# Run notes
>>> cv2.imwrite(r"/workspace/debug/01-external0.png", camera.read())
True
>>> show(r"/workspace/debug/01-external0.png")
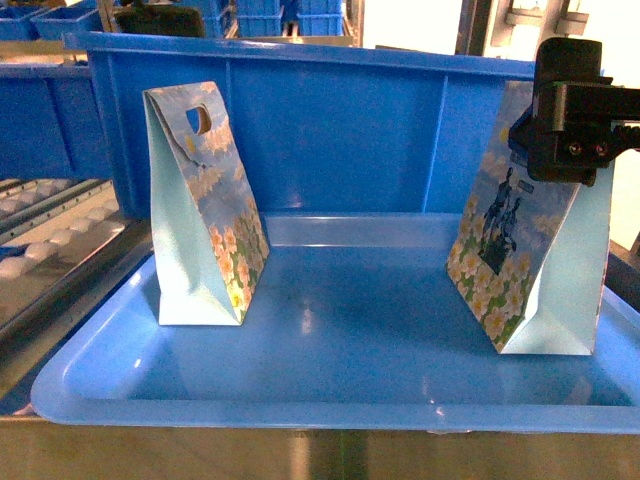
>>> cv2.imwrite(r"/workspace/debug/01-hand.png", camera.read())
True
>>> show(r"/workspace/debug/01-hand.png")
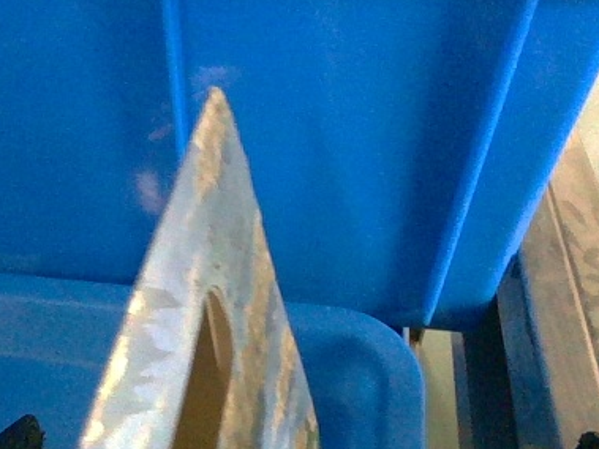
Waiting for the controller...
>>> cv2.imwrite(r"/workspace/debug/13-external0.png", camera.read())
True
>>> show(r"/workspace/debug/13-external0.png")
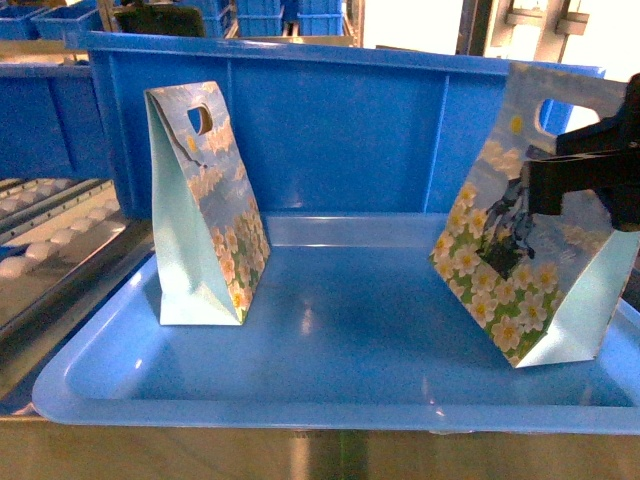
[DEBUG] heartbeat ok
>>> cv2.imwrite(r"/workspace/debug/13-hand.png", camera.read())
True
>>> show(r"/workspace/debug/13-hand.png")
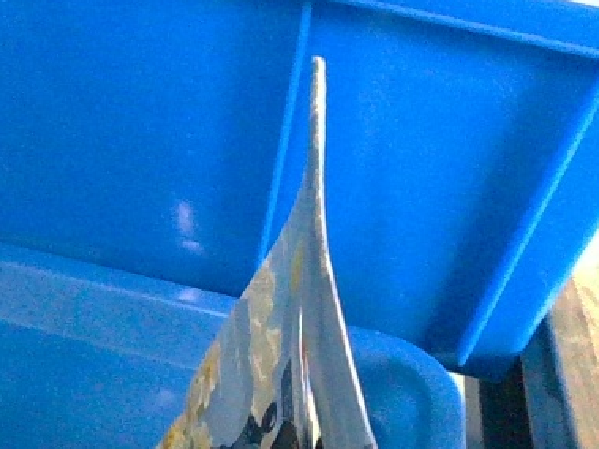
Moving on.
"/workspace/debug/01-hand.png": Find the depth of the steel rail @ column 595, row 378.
23.2 centimeters
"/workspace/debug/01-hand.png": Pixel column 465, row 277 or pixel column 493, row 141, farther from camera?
pixel column 465, row 277
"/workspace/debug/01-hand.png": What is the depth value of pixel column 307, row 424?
19.0 centimeters
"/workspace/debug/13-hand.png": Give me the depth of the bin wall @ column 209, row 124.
23.7 centimeters
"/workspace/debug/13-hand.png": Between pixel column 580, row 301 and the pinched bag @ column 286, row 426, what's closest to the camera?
the pinched bag @ column 286, row 426
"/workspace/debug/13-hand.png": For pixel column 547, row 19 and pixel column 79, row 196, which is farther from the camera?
pixel column 79, row 196
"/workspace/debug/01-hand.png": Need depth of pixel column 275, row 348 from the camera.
15.5 centimeters
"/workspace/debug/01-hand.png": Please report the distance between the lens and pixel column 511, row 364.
25.4 centimeters
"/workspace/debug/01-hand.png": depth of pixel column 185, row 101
20.2 centimeters
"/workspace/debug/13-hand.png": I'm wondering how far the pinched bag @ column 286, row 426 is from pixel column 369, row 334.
19.2 centimeters
